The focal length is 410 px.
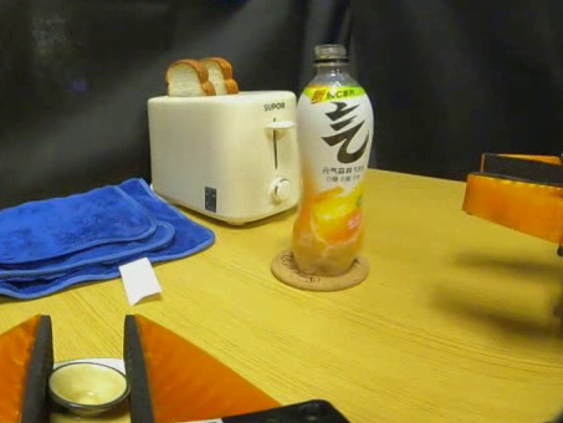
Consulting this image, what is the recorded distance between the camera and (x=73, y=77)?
0.450 metres

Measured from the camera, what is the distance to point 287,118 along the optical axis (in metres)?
0.464

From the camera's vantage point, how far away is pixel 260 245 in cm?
41.7

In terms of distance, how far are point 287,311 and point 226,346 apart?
6.3cm

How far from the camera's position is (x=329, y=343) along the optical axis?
26.3cm

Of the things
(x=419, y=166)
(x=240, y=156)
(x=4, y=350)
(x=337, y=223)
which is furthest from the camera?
(x=419, y=166)

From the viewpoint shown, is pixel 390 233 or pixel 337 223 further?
pixel 390 233

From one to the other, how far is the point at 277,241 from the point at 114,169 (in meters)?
0.289

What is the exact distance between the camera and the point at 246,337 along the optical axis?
0.265 meters

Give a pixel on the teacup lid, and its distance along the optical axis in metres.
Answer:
[87, 386], 0.102 metres

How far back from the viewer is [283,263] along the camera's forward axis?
376 millimetres

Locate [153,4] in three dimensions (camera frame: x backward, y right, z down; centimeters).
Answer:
(-50.8, -17.0, -35.7)

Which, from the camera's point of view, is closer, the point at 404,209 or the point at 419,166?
the point at 404,209

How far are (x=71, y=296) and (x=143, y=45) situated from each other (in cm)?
43.5

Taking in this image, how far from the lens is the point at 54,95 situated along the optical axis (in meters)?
0.437

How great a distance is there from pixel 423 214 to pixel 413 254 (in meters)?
0.145

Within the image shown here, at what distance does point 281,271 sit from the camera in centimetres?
35.9

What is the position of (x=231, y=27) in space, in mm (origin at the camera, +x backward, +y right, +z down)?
(-651, -66, -369)
